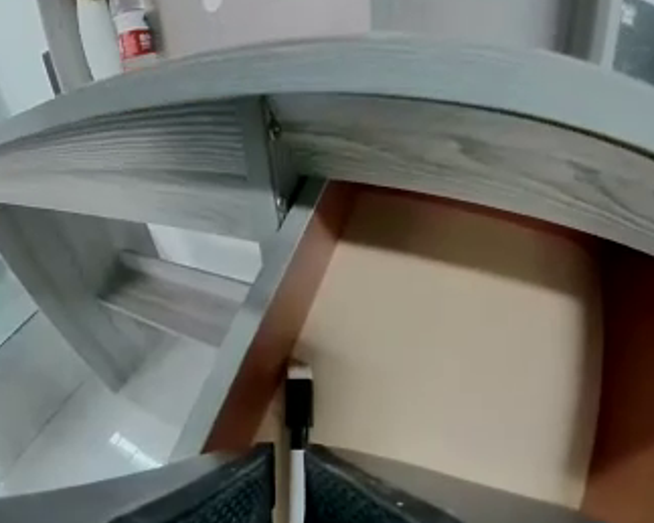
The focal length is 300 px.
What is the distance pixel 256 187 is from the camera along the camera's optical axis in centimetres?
12.9

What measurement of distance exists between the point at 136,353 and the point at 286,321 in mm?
829

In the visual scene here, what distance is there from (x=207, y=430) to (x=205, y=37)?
632mm

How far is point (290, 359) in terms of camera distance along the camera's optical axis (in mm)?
154

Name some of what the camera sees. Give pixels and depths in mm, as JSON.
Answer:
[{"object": "open drawer", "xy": [486, 321], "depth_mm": 156}]

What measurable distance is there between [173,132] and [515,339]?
0.195 meters

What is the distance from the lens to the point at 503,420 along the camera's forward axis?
0.130 m

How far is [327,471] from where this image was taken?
0.083m

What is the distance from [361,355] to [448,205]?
110mm

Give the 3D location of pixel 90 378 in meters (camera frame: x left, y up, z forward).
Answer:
(0.712, -0.342, 0.717)

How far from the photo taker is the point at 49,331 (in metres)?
0.597

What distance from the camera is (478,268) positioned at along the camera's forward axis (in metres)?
0.171

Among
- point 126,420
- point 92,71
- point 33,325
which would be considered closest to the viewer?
point 92,71

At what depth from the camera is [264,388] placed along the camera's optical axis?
13.3cm

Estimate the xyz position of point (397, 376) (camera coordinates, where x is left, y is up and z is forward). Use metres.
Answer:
(-0.037, -0.058, 0.149)

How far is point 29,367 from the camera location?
21.52 inches

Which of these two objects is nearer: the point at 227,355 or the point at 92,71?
the point at 227,355

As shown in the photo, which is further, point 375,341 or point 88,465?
point 88,465
